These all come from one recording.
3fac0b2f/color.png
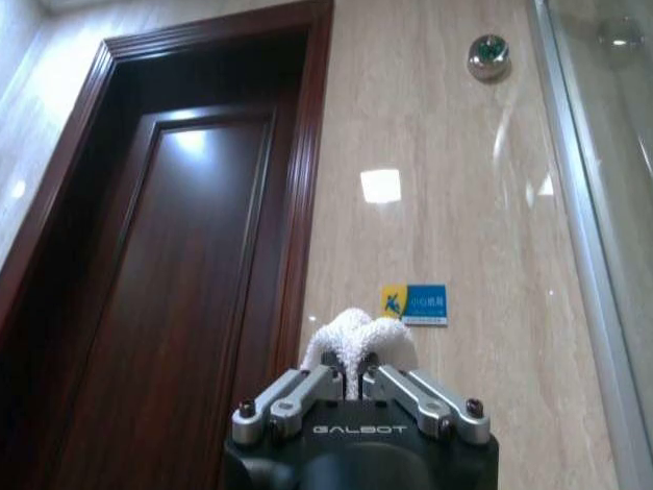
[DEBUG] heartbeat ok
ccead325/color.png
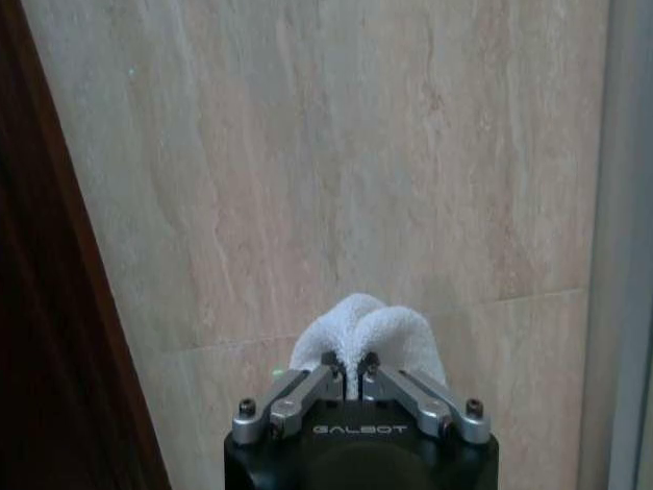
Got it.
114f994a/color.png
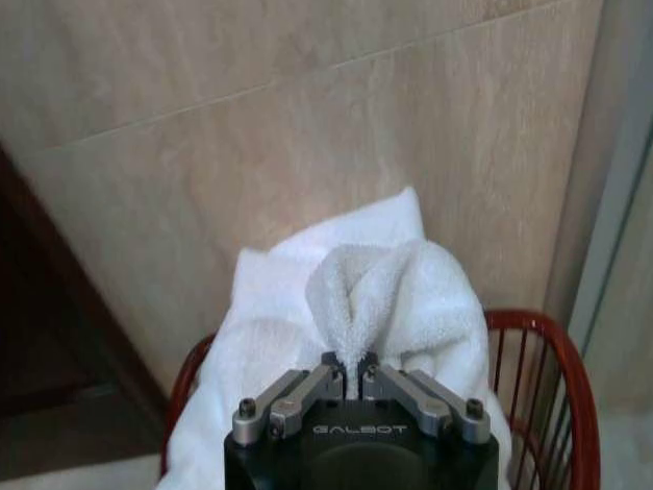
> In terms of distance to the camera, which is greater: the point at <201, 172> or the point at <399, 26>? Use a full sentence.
Of the point at <201, 172> and the point at <399, 26>, the camera is farther from the point at <201, 172>.
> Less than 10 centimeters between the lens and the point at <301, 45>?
no
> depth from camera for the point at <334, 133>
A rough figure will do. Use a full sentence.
From where the picture was taken, the point at <334, 133> is about 29 centimeters away.
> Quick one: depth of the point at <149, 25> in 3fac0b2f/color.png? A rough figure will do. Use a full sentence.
From where the picture was taken, the point at <149, 25> in 3fac0b2f/color.png is about 121 centimeters away.
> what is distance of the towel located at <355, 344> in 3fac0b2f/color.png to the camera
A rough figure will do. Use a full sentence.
The towel located at <355, 344> in 3fac0b2f/color.png sits 19 centimeters from the camera.
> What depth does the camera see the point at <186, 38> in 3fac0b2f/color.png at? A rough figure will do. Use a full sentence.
Relative to the camera, the point at <186, 38> in 3fac0b2f/color.png sits at a depth of 109 centimeters.
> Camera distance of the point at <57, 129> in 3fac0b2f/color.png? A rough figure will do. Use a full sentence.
The camera depth at the point at <57, 129> in 3fac0b2f/color.png is 111 centimeters.
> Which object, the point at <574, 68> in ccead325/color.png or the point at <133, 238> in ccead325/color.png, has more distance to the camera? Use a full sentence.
From the camera's viewpoint, the farther of the point at <574, 68> in ccead325/color.png and the point at <133, 238> in ccead325/color.png is the point at <133, 238> in ccead325/color.png.
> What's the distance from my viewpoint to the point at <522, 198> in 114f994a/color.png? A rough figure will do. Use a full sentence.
In camera coordinates, the point at <522, 198> in 114f994a/color.png has a depth of 32 centimeters.
